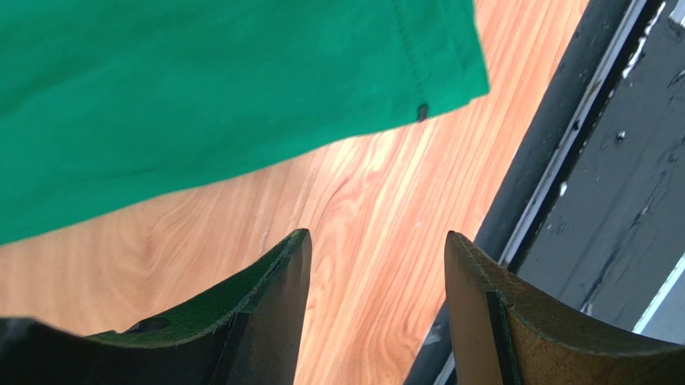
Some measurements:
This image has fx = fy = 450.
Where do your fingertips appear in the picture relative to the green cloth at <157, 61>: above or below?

In the picture, the fingertips are below the green cloth at <157, 61>.

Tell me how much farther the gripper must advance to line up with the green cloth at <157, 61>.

Along the tool axis, the green cloth at <157, 61> sits beyond the tool tip by 7 centimeters.

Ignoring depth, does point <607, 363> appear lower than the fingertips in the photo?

Yes.

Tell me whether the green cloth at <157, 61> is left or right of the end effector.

The green cloth at <157, 61> is positioned to the gripper's left.

